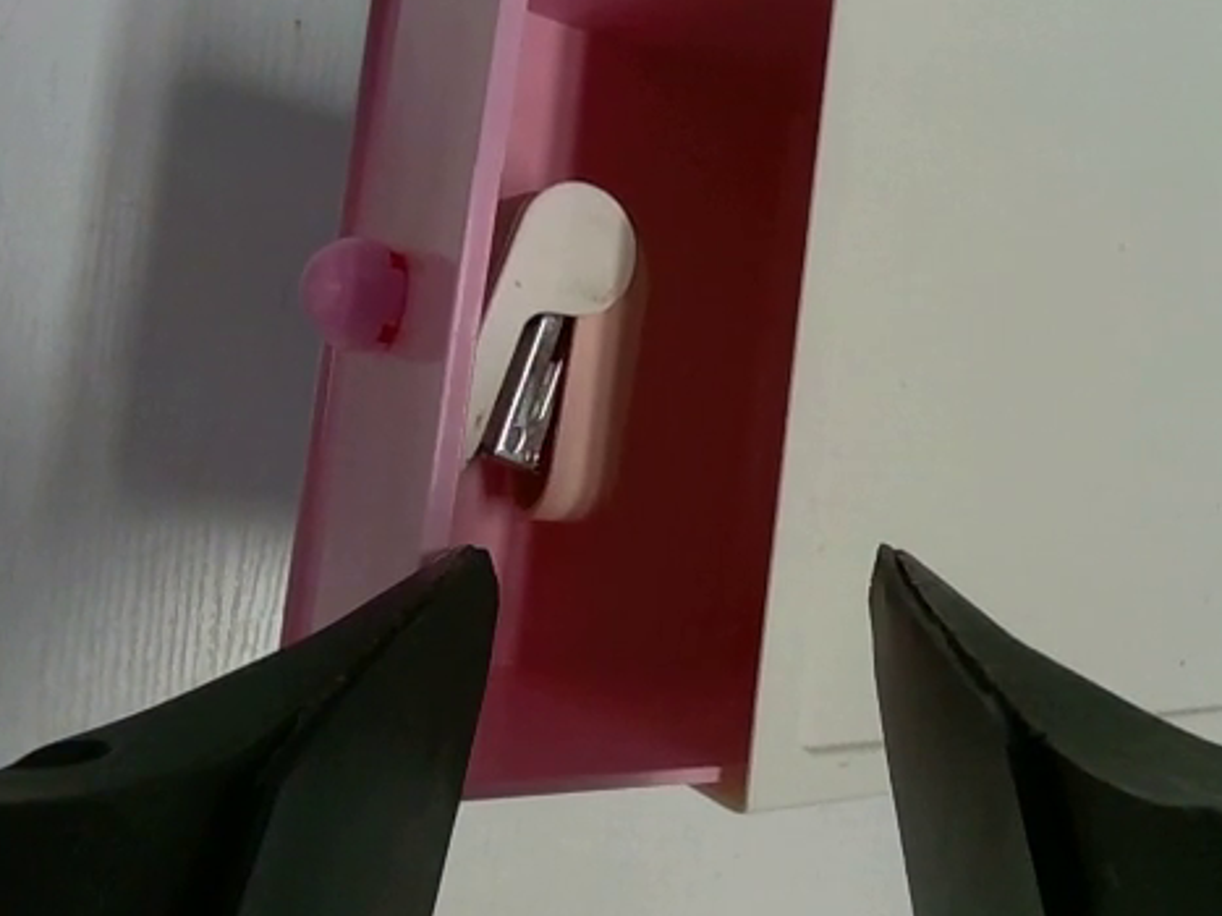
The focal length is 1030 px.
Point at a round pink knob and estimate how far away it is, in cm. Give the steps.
Pixel: (351, 289)
Opposite edges: (355, 239), (355, 349)
Span in the image = 349 - 239 = 110 px
Real span ~ 1.8 cm
Distance = focal length * real span / span in the image = 1030 * 1.8 / 110 = 16.9 cm
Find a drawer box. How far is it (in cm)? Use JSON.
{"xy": [940, 328], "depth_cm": 19.0}
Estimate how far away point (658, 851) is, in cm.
35.8
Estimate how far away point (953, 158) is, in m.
0.189
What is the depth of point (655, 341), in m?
0.225
